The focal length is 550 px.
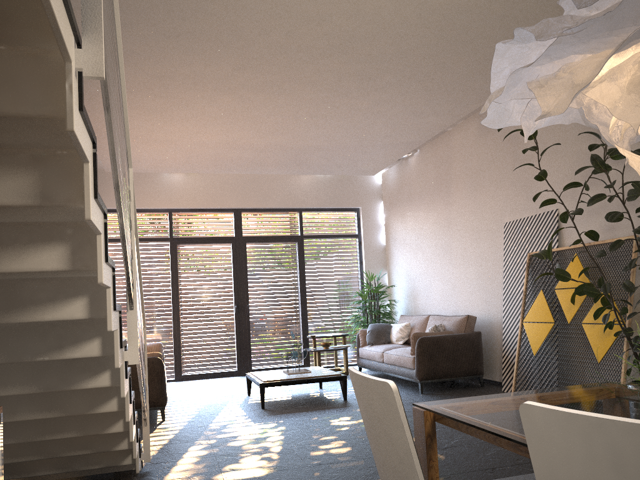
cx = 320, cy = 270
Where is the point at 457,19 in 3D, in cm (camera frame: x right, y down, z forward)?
(113, -207, 455)

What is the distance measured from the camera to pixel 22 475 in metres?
3.63

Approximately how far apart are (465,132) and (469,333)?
2735 millimetres

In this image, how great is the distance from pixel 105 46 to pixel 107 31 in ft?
0.33

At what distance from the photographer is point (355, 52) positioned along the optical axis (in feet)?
16.6

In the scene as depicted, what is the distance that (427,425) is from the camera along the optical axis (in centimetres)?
218

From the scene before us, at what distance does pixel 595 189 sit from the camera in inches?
210

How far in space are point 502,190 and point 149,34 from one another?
438 centimetres

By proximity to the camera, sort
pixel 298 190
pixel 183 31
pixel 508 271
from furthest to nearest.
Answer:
1. pixel 298 190
2. pixel 508 271
3. pixel 183 31

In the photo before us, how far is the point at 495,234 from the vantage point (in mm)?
6941

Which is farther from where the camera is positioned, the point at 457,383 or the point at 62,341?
the point at 457,383

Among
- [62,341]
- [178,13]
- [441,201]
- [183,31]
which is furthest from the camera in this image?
[441,201]

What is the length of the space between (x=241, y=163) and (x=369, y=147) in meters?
2.04

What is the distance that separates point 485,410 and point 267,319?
7.91m

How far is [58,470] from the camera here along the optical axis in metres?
3.69

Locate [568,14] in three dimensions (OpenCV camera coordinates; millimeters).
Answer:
(635, -654, 1415)

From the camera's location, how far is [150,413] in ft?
20.9

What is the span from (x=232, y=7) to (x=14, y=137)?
313 centimetres

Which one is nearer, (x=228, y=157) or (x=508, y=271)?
(x=508, y=271)

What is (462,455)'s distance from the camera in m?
3.99

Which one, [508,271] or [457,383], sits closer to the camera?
[508,271]

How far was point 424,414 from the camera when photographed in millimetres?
2183

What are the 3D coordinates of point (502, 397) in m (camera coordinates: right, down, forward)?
(0.76, 0.53, 2.30)
